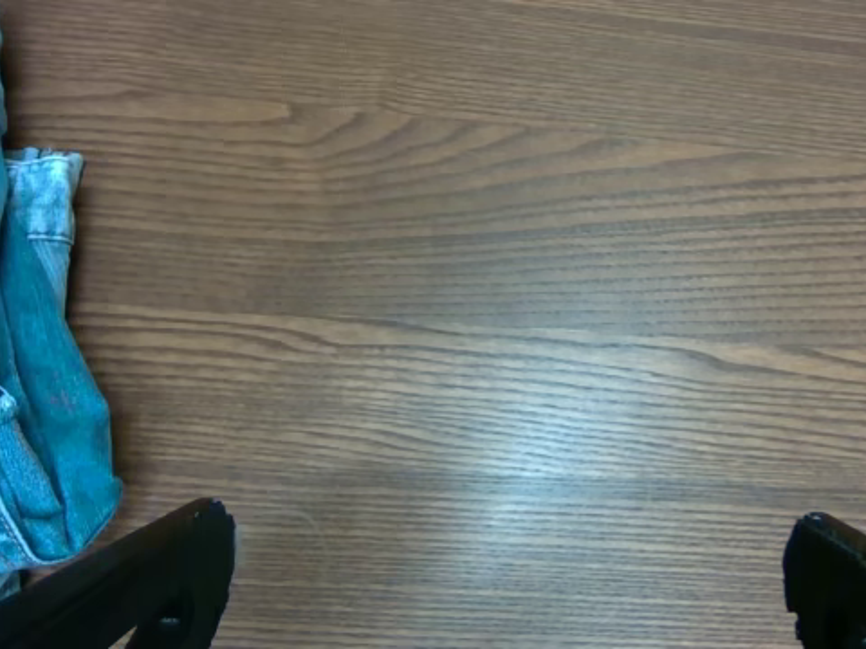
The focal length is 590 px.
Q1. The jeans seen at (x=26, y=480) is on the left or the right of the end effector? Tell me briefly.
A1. Looks like left.

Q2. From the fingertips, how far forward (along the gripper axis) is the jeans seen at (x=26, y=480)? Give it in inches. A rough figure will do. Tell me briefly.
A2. Roughly 3 inches.

